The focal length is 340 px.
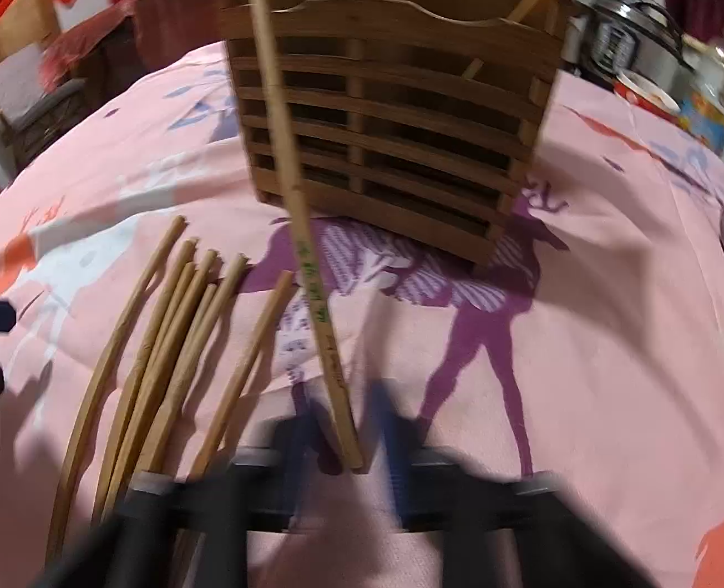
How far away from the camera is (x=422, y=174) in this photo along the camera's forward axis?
140 mm

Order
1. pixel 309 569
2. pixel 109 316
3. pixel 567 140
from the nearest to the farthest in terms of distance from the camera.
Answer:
1. pixel 309 569
2. pixel 109 316
3. pixel 567 140

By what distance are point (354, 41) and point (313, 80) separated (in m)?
0.03

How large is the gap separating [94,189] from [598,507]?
380 millimetres

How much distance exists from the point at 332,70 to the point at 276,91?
0.03 m

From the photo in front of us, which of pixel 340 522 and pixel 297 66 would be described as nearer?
pixel 340 522

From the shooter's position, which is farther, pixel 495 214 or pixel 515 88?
pixel 495 214

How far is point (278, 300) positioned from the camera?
143mm

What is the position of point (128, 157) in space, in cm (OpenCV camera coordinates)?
(-20.8, -12.5, 23.7)

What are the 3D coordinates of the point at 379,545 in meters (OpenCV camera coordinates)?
(0.007, 0.083, 0.091)

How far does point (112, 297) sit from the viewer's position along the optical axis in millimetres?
150

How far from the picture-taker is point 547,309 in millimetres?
141

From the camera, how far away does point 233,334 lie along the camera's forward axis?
0.14 meters

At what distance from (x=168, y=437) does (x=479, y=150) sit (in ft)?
0.55

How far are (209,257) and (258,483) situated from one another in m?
0.12

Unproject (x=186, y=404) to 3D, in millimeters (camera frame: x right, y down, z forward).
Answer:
(-70, 44, 119)

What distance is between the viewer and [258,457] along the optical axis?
0.07m

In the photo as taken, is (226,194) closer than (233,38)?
No

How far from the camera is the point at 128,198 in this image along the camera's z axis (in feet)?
0.61

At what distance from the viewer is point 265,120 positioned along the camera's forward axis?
0.492ft

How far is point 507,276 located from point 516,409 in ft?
0.22

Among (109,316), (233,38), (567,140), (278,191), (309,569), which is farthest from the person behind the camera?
(567,140)

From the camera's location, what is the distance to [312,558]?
88mm
